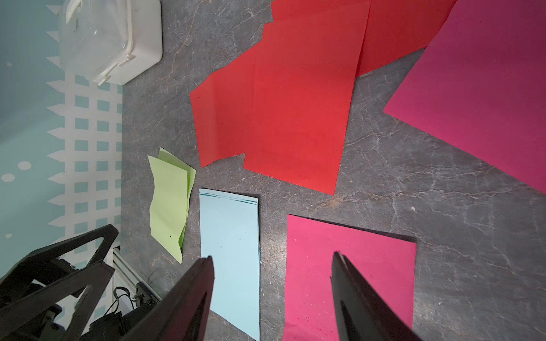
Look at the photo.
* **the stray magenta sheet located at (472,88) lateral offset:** Right 17.9 cm
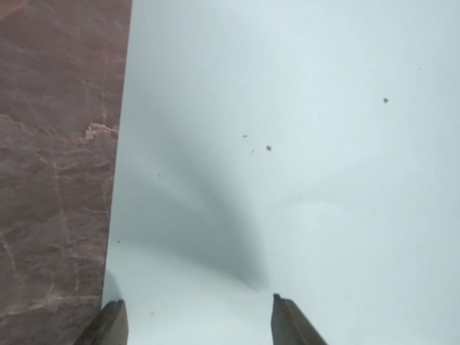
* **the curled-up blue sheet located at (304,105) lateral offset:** Right 4.4 cm
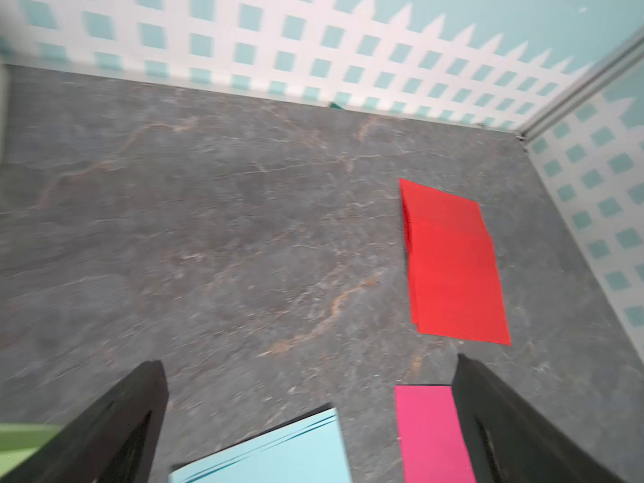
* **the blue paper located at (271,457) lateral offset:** Left 2.9 cm
